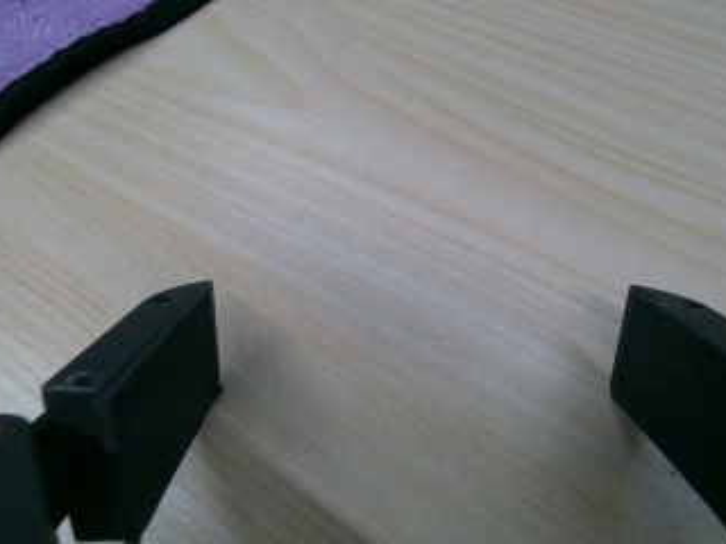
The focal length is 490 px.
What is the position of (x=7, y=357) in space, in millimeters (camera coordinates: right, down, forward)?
(-77, 18, 107)

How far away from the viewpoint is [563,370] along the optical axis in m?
0.105

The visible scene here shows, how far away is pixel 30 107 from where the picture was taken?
14.2 cm

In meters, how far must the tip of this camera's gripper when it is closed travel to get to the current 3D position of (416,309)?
0.003

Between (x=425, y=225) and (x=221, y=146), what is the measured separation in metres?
0.060

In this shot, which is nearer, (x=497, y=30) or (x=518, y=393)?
(x=518, y=393)

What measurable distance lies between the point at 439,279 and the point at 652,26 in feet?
0.395

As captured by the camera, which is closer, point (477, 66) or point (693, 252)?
point (693, 252)

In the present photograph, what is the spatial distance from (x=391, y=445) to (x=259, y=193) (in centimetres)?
7.0

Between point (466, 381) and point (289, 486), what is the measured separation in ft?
0.136

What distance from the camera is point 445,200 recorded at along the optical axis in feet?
0.416

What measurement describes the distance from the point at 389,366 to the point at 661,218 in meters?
0.080

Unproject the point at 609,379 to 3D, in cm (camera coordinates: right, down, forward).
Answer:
(5.2, 2.3, 10.4)

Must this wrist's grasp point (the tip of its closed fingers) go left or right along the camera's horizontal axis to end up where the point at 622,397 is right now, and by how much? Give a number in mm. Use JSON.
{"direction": "right", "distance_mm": 43}

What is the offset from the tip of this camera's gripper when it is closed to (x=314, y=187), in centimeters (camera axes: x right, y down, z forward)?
(-2.2, -2.9, 1.6)

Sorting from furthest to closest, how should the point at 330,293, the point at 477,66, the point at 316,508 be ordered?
1. the point at 477,66
2. the point at 330,293
3. the point at 316,508

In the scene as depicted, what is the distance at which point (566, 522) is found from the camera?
9.1 centimetres

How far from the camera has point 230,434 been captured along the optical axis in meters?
0.099

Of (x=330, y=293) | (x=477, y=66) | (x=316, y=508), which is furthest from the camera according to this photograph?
(x=477, y=66)

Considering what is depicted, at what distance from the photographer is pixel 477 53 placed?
15.3 centimetres

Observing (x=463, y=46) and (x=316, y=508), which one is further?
(x=463, y=46)

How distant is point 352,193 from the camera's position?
12.8 centimetres

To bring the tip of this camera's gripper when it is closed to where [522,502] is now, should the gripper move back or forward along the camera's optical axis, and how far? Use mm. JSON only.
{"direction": "back", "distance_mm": 19}

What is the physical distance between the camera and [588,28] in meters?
0.159

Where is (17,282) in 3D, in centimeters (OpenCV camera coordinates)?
(-8.1, 0.2, 11.5)

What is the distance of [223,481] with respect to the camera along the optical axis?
95mm

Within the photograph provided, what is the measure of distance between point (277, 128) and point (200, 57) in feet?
0.129
